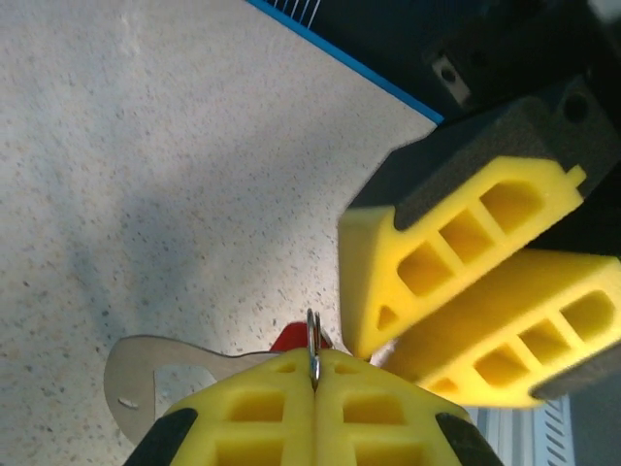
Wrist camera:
### Estimate the true distance between the spot at (320, 393) and the spot at (347, 282). Give it in cm.
roughly 3.2 cm

### Estimate the true distance between the spot at (388, 450) and the spot at (62, 212). Give it in cm.
roughly 28.1 cm

### Estimate the true distance between the spot at (313, 378) and the spot at (173, 49). Give it in cm.
roughly 47.9 cm

### closer to camera: the spot at (388, 450) or the spot at (207, 140)?
the spot at (388, 450)

### What's the distance to the spot at (313, 378) from the camera position? Give it in cm.
roughly 7.5 cm

### Depth reading at the spot at (62, 212)? Give it in cm.
roughly 26.3 cm

### Is the spot at (347, 282) farther from the camera than the spot at (173, 49), or is it the other way around?
the spot at (173, 49)

